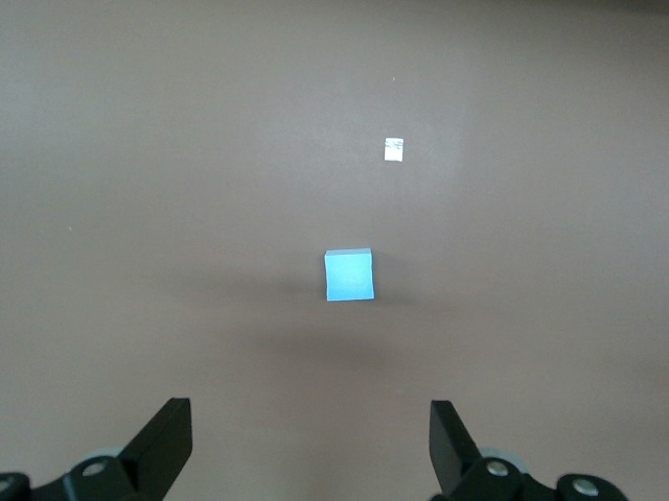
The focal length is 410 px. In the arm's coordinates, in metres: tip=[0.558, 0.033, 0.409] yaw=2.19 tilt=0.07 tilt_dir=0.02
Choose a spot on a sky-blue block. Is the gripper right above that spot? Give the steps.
Sky-blue block: at (349, 279)
Going straight down, the gripper lands at: (341, 261)
Error right in the picture ~ 0.010 m
Error up in the picture ~ -0.023 m
Picture right, in the arm's axes = (cos(yaw), sin(yaw)) = (cos(2.19), sin(2.19)) = (-0.580, 0.814)
Picture up, in the arm's axes = (-sin(yaw), cos(yaw)) = (-0.814, -0.580)
Move = error right * picture right + error up * picture up = 0.010 * (-0.580, 0.814) + (-0.023) * (-0.814, -0.580) = (0.013, 0.021) m
New position = tip + move = (0.558, 0.033) + (0.013, 0.021) = (0.571, 0.054) m
Length of the move = sqrt(0.013**2 + 0.021**2) = 0.025 m
Lined up (within 0.02 m)? 0.025 >= 0.02, so no
